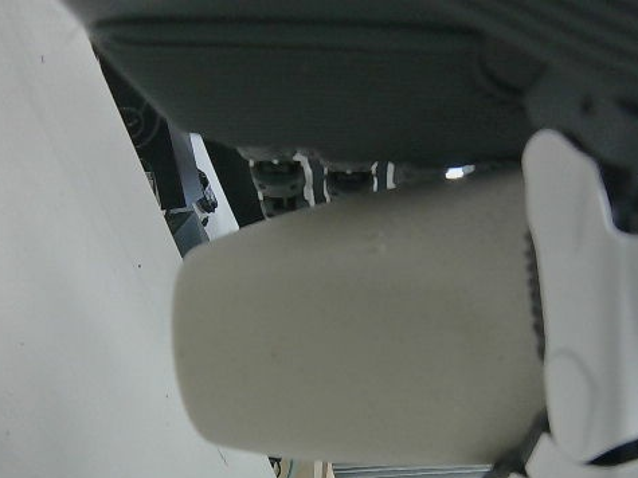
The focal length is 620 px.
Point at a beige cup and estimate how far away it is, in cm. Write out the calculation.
Pixel: (360, 322)
Endpoints: (341, 202), (368, 465)
Span in the image = sqrt((368 - 341)**2 + (465 - 202)**2) = 264 px
True span ~ 5.0 cm
Distance = focal length * true span / span in the image = 620 * 5.0 / 264 = 11.7 cm
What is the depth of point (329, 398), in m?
0.113
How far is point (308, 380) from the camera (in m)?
0.114
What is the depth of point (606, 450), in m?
0.085
